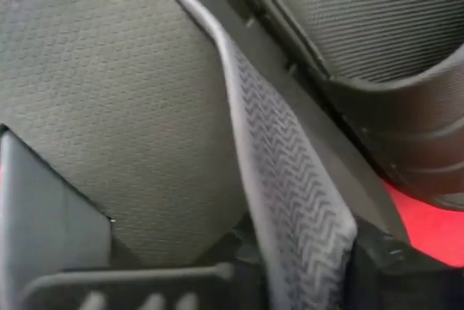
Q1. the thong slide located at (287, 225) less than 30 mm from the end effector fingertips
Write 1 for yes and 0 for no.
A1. 0

